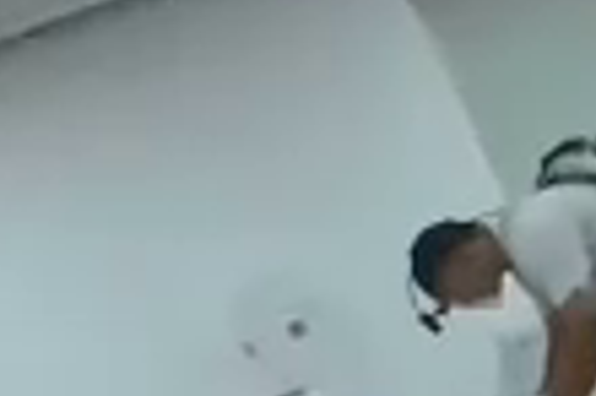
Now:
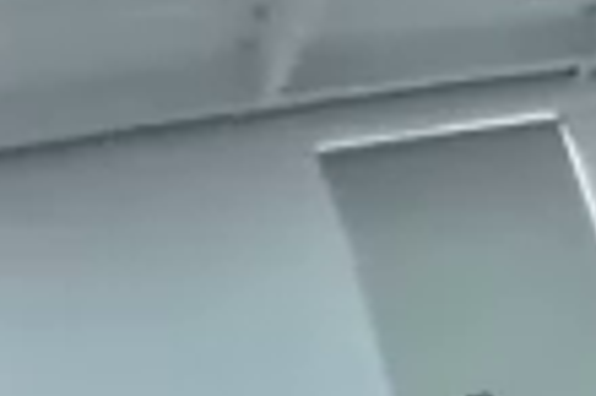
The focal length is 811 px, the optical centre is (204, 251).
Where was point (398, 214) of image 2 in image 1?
[483, 11]
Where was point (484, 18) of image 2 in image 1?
out of view
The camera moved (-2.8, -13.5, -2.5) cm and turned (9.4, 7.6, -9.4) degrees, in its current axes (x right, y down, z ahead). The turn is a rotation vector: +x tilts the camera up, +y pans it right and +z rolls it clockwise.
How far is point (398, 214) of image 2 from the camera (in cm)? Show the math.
In image 1: (483, 11)
Lens distortion: too large to triangulate
Depth ≈ 388.1 cm
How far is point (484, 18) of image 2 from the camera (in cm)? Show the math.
In image 1: out of view, so can't triangulate
Depth ≈ 385.0 cm
